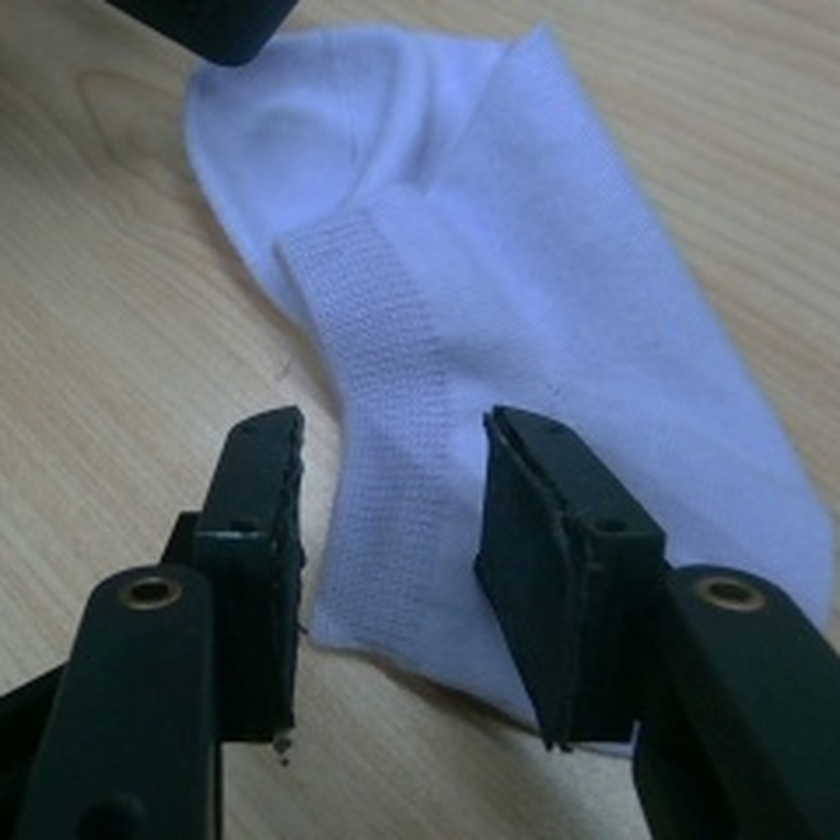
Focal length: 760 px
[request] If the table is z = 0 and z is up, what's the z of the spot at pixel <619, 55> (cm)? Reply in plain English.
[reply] Its height is 0.0 cm.
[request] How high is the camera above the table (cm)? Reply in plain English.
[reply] The camera is at 11.7 cm.
